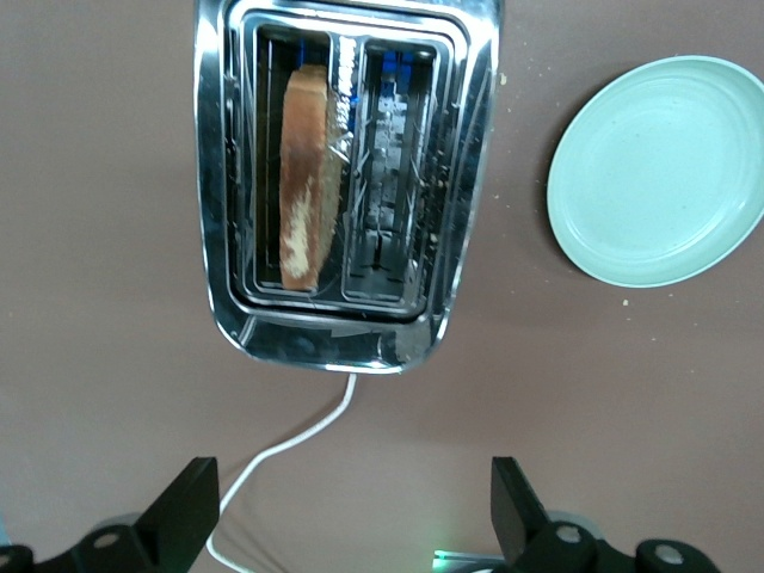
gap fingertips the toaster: 0.152 m
